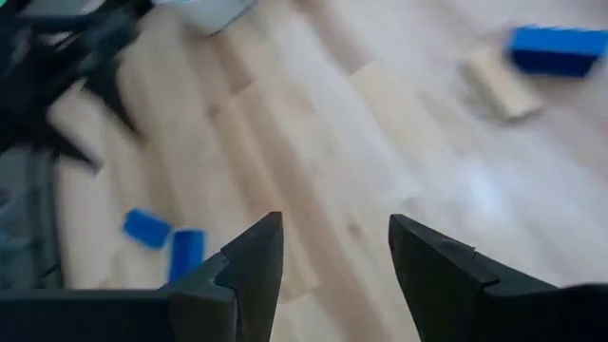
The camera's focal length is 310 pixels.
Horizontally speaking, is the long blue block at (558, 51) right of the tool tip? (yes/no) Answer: yes
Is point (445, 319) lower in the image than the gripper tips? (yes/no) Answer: Yes.
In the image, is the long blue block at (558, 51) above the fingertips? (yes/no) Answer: Yes.
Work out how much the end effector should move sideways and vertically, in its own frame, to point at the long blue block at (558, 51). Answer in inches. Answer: Go 7.2 inches to the right and 2.4 inches up.
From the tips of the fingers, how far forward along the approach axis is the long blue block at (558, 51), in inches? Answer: 6.2 inches in the pointing direction.
